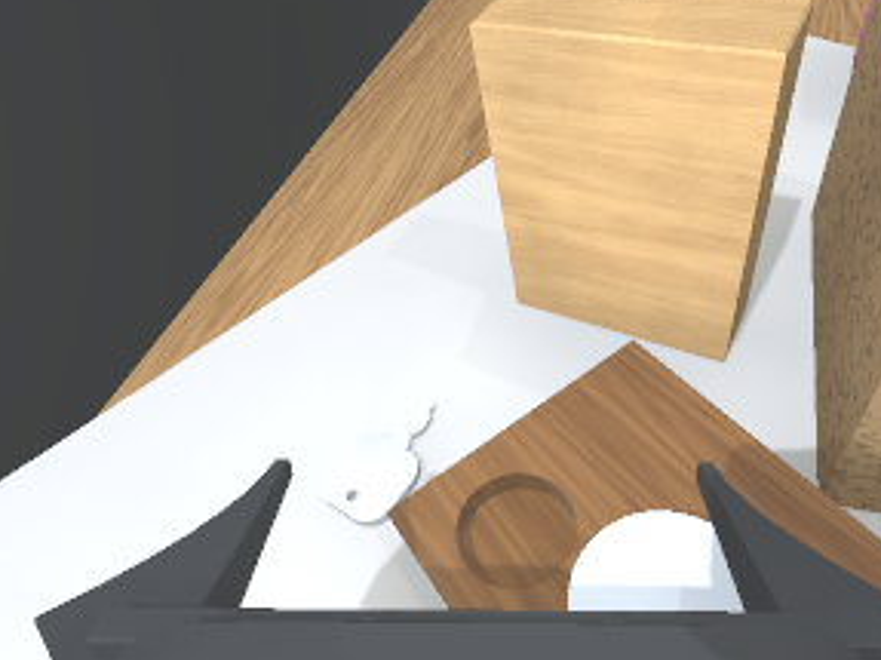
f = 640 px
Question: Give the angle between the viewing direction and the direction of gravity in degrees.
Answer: 43 degrees.

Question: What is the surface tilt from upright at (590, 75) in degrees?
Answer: 0 degrees.

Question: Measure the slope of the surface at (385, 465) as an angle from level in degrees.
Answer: 0 degrees.

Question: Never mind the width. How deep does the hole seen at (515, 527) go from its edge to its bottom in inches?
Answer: 0.4 inches.

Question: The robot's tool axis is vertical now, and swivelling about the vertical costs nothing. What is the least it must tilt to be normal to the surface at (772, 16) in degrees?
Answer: 0 degrees.

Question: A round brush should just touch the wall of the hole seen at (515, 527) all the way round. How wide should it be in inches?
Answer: 1.3 inches.

